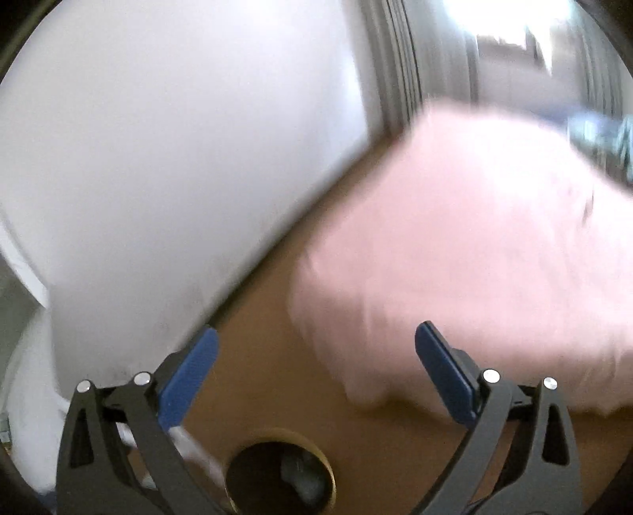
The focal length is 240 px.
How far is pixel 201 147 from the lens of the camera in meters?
0.781

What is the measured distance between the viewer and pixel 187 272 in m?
0.869

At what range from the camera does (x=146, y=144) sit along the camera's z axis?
59.2cm

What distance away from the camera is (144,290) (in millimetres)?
715

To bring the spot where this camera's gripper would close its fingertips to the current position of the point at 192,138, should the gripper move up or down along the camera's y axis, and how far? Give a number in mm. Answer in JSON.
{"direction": "up", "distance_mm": 494}

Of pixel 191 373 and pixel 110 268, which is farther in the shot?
pixel 110 268

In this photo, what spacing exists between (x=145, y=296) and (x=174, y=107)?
2.220ft

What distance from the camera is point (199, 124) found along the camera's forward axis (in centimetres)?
73.6

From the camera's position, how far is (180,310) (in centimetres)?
86.6

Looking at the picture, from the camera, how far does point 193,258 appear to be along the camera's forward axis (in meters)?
0.882

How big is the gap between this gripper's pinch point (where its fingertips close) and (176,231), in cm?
84.5

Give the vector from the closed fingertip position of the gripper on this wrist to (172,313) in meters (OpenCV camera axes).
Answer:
(-0.558, 0.158, 0.703)

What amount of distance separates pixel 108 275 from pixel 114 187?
278 mm

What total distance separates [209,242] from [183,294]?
0.763 feet

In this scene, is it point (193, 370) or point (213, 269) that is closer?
point (193, 370)

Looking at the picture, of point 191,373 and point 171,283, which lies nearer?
point 191,373

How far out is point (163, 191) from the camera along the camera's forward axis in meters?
0.704

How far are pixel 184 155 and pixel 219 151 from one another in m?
0.163

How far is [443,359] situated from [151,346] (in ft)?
3.274

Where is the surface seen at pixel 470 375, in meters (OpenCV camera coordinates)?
(0.055, 0.040, 0.068)

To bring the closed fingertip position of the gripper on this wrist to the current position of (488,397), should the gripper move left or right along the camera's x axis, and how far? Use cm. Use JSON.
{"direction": "right", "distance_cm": 5.4}

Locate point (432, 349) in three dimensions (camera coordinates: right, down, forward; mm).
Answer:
(51, 37, 94)

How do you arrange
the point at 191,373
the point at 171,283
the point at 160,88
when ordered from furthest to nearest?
the point at 171,283 > the point at 160,88 > the point at 191,373

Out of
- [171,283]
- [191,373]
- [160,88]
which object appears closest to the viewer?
[191,373]

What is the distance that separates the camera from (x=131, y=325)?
2.224 ft

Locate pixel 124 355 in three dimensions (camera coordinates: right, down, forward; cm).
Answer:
(-69.7, 33.6, 64.8)

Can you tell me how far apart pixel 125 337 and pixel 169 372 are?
0.889 metres
